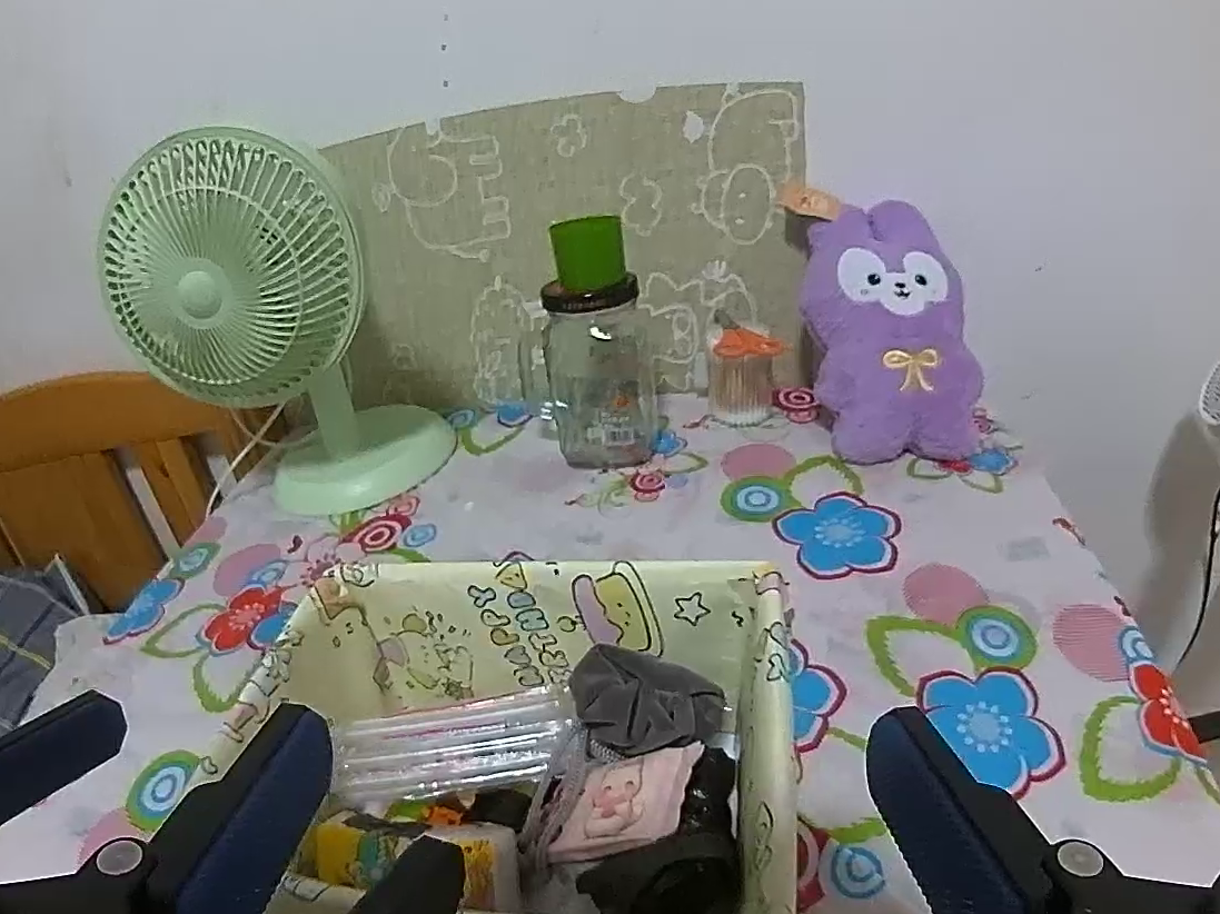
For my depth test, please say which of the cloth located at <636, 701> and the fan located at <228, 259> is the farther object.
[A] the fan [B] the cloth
A
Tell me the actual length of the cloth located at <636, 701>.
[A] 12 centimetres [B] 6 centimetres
B
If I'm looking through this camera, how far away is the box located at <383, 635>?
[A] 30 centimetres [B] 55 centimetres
A
